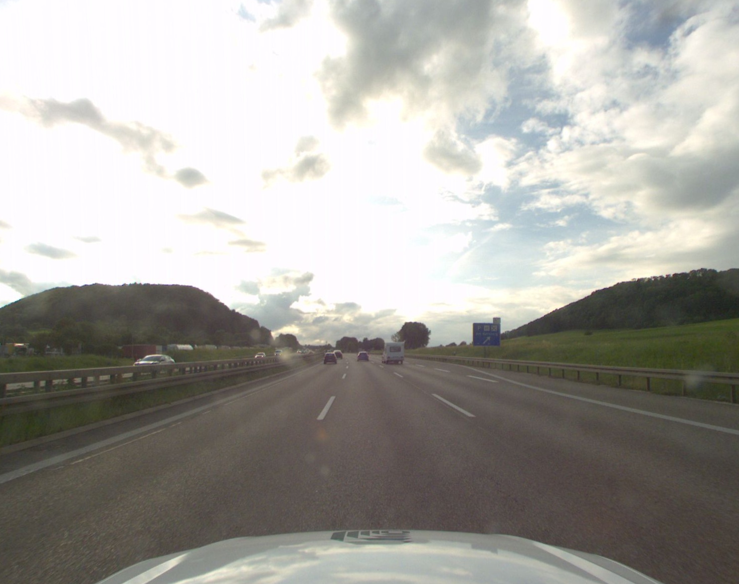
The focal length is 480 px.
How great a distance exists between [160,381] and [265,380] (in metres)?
12.8

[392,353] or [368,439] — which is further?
[392,353]

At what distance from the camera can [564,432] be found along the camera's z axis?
336 inches

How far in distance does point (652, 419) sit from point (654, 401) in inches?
152

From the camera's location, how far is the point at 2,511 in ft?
15.0

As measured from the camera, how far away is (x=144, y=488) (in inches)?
209

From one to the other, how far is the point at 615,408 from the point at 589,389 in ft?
19.6

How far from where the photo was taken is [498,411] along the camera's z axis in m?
11.6

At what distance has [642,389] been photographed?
1680cm

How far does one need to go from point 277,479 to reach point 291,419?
18.0ft

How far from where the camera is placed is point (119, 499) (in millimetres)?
4954

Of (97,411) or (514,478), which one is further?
(97,411)

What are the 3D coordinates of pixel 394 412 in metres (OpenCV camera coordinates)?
(0.63, 2.98, 11.83)

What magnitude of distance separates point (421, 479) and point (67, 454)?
5.76 meters

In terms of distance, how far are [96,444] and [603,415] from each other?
1044cm

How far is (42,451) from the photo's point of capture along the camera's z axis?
25.3 feet

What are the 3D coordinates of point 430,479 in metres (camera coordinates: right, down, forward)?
(0.72, 2.19, 5.52)

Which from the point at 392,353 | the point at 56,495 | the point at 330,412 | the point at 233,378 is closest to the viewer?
the point at 56,495

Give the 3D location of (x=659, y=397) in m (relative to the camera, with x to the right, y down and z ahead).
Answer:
(8.42, 3.04, 13.88)

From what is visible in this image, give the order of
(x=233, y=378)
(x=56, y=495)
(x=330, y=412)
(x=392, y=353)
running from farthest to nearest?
1. (x=392, y=353)
2. (x=233, y=378)
3. (x=330, y=412)
4. (x=56, y=495)

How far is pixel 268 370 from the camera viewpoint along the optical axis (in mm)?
33329

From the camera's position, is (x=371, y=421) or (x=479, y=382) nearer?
(x=371, y=421)

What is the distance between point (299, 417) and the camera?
11.3 metres
